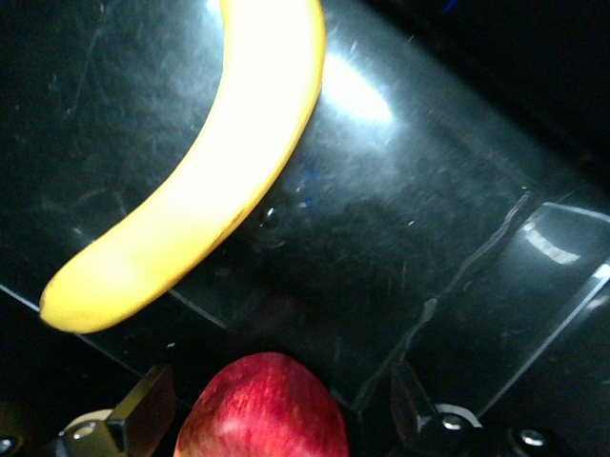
1. Estimate the camera's range to the point at (273, 150).
0.135 metres
2. Work out which of the apple seen at (262, 407) and the point at (550, 282) is closer to the camera.
The apple seen at (262, 407)
3. what depth is the point at (70, 196) at
0.176 metres
4. hey which is further back, the point at (251, 407) or the point at (33, 92)
The point at (33, 92)
5. Estimate depth: the point at (597, 378).
0.154 metres
6. I'd like the distance from the camera to the point at (94, 44).
0.162 metres
7. Measure the straight-line distance from the apple seen at (262, 407) to the point at (597, 378).
0.140 metres
